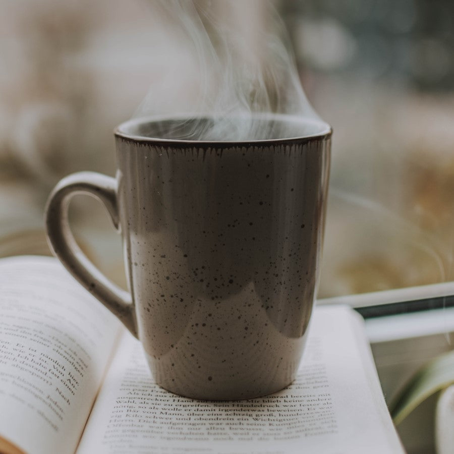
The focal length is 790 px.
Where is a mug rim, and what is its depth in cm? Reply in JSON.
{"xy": [216, 143], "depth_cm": 28.8}
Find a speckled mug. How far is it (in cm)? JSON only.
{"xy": [210, 250], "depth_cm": 30.2}
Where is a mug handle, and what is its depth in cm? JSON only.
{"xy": [72, 249], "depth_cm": 34.1}
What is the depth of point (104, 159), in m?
0.46
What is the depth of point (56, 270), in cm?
40.7
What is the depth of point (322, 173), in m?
0.31
